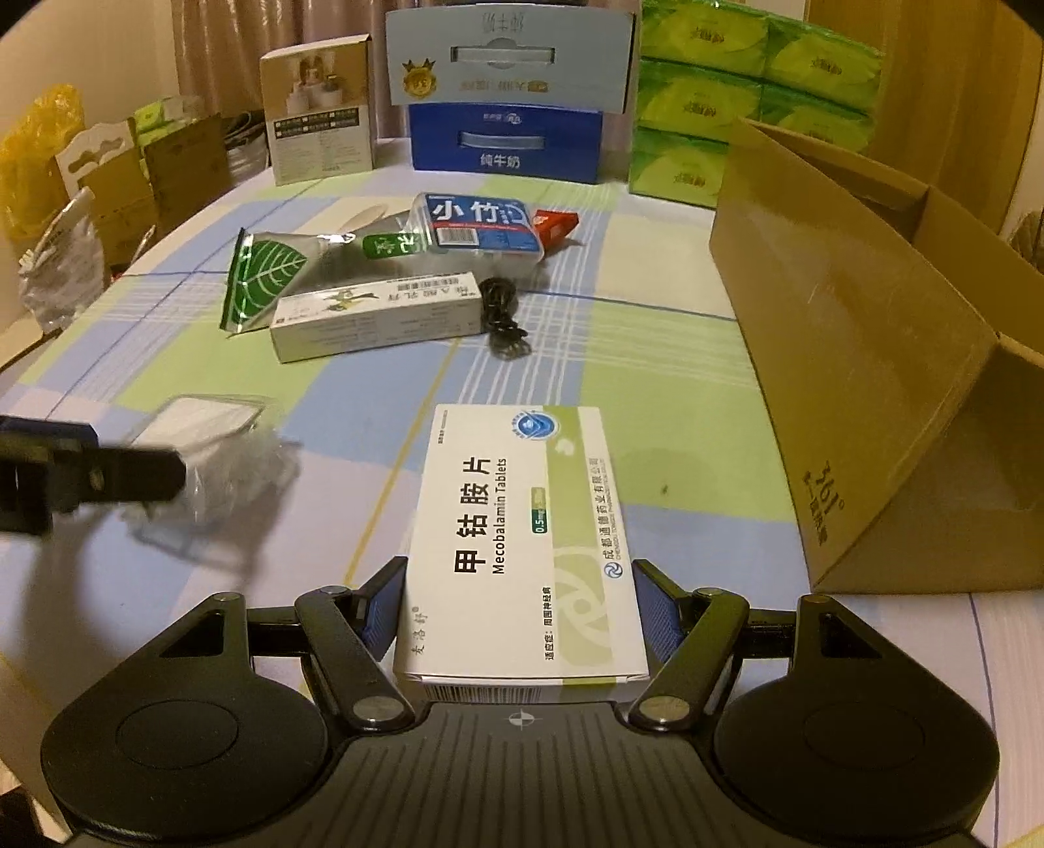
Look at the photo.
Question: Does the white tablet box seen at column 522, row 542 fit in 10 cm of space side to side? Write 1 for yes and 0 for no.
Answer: 1

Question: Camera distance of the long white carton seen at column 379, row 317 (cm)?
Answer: Approx. 26.3 cm

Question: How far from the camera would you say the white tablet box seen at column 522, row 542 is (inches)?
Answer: Approx. 5.3 in

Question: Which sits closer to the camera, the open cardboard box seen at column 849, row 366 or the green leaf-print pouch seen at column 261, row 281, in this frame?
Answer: The open cardboard box

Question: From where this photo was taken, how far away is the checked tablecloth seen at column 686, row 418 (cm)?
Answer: Approx. 24.3 cm

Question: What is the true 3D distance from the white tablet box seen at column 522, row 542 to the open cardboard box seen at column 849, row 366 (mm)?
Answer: Approx. 143 mm

